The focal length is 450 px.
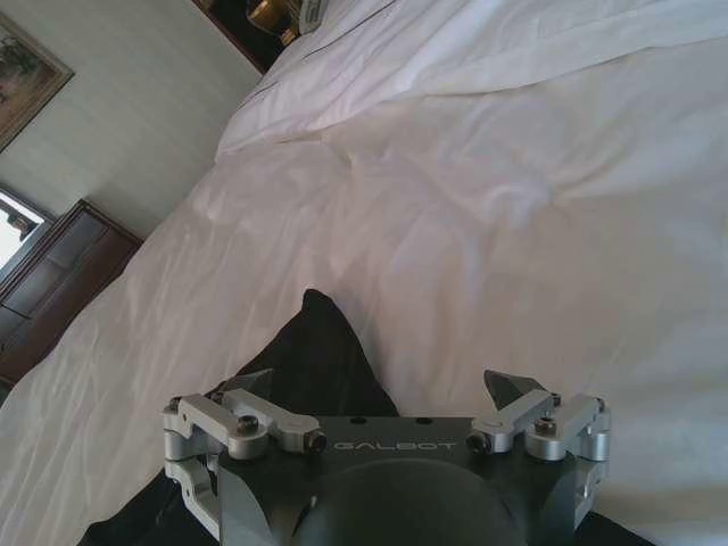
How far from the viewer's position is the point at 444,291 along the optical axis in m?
0.332

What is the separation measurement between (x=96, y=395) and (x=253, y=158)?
58.6 centimetres

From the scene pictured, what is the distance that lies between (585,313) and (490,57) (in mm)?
300

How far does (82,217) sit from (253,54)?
1.700 m

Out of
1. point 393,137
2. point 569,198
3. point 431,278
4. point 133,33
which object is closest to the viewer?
point 569,198

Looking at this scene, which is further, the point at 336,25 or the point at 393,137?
the point at 336,25

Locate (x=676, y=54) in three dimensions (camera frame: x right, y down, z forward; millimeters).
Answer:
(215, -151, 299)

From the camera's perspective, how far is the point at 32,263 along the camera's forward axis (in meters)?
2.581

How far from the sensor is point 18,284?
257.1cm

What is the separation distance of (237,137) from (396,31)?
87.6 centimetres

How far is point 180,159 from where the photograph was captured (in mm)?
3302

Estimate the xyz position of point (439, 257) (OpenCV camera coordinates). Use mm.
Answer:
(65, -16, 358)

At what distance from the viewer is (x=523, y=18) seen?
0.390 meters

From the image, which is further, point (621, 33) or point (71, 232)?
point (71, 232)

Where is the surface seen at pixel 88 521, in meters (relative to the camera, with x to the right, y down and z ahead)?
(-0.291, 0.263, 0.477)

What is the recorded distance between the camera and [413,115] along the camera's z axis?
562 mm

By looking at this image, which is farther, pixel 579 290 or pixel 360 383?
pixel 360 383

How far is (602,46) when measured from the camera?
33.6 cm

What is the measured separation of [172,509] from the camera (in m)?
0.396

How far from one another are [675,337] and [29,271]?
3.149 metres

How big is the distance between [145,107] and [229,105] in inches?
23.35

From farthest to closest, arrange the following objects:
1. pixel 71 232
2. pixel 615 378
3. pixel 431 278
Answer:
1. pixel 71 232
2. pixel 431 278
3. pixel 615 378

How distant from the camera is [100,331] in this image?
103.0 centimetres
